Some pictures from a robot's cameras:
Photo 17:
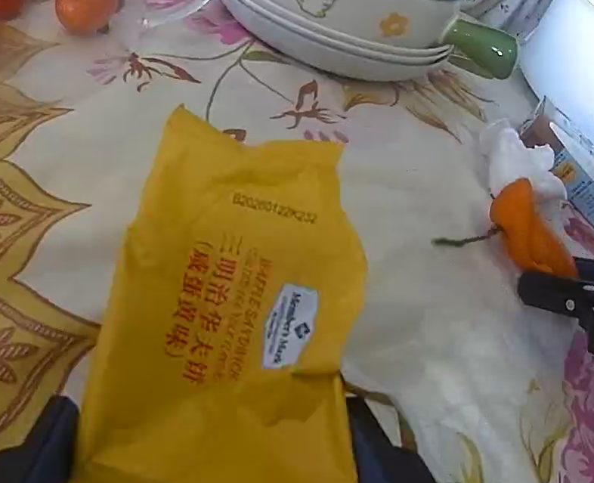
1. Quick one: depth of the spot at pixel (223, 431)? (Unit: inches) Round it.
4
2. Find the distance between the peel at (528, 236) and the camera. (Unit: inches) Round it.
9
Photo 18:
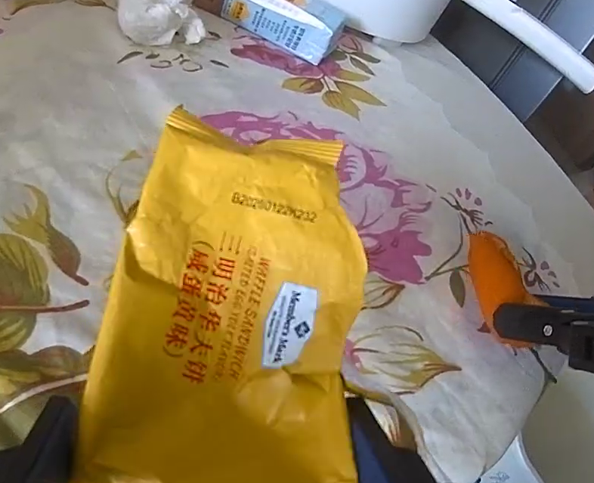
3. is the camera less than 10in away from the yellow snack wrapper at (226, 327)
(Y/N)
Y
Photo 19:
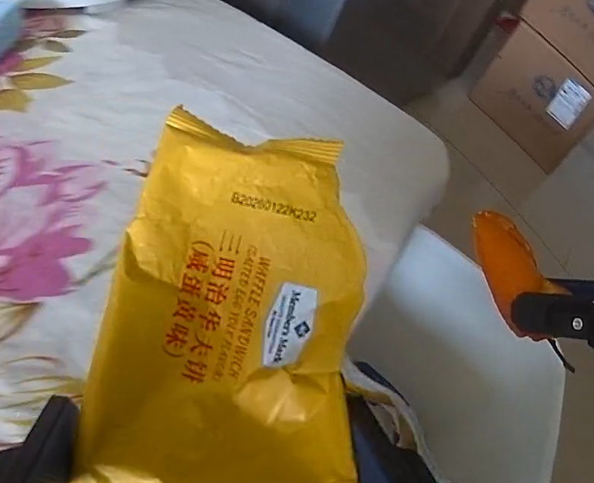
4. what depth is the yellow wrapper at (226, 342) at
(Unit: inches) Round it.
4
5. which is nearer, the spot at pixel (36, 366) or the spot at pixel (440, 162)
spot at pixel (36, 366)
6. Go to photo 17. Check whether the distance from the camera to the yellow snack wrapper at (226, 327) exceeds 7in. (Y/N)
N
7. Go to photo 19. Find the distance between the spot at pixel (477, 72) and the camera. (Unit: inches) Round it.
51
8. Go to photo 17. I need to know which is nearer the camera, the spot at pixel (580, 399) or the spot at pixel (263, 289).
spot at pixel (263, 289)
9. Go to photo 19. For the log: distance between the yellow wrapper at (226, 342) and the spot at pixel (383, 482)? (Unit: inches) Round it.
2
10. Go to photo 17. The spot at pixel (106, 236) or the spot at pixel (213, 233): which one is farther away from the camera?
spot at pixel (106, 236)
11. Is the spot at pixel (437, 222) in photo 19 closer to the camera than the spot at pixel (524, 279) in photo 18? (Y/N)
N
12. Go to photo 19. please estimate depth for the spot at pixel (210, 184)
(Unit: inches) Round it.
5
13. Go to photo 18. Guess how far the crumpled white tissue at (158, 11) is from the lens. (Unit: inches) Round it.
11
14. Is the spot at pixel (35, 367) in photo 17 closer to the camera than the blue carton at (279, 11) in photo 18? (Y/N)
Y
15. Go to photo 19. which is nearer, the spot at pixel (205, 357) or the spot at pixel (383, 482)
spot at pixel (383, 482)
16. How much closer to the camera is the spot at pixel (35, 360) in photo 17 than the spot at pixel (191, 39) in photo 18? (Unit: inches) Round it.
7
